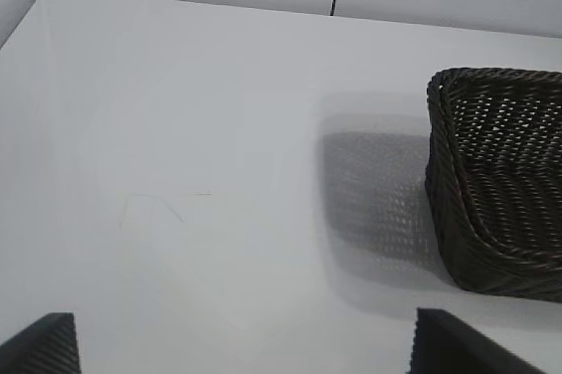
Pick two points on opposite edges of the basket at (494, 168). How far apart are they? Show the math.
Real span: about 18.8 cm
Edges: (493, 69), (493, 293)
Apparent span = 293 - 69 = 224 px
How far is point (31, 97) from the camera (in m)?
0.527
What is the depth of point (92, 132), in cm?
50.2
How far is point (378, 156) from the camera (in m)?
0.512
